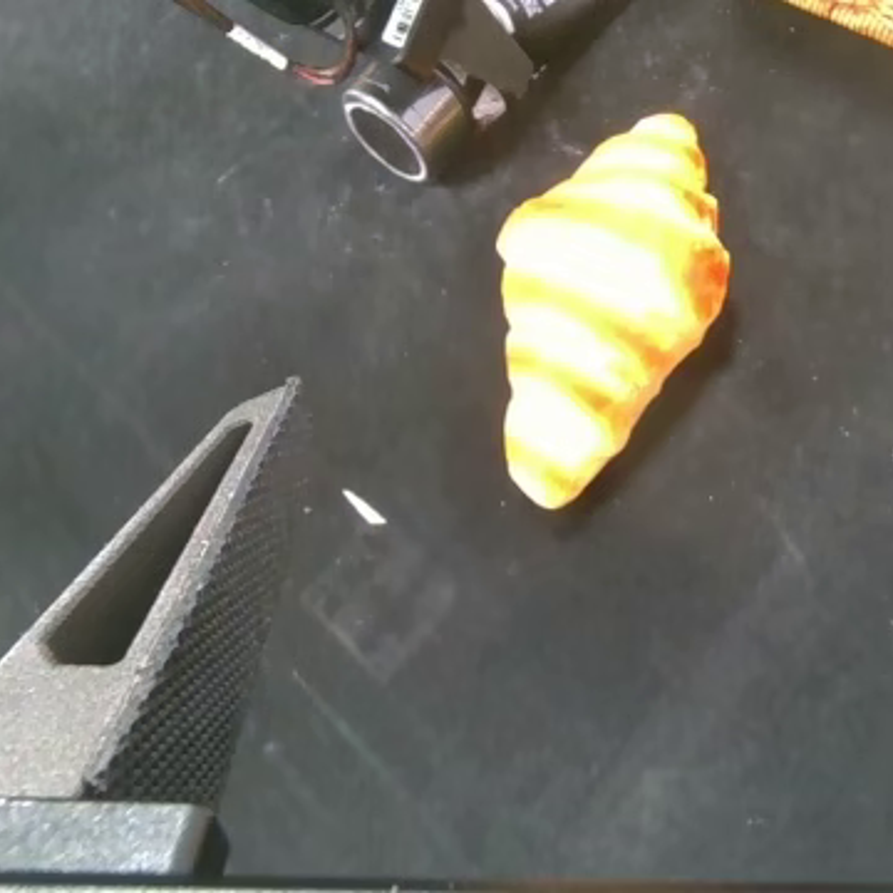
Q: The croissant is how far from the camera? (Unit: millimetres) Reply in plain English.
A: The depth is 269 mm.
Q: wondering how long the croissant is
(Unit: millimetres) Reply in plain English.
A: About 117 mm.
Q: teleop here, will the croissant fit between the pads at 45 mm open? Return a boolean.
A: False
